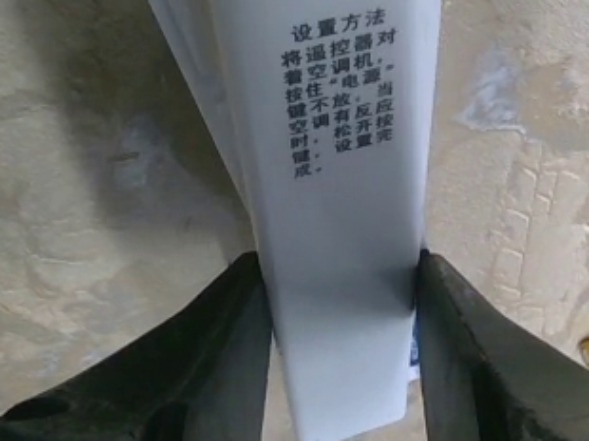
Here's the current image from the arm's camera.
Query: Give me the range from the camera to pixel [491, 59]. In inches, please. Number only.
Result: 5.6
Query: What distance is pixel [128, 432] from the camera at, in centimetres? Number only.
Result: 6.4
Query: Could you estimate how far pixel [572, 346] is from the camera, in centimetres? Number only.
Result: 25.6
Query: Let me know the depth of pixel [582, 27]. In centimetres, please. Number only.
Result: 14.2
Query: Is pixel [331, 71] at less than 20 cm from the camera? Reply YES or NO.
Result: YES.
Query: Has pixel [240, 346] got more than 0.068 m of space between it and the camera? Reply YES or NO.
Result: YES.
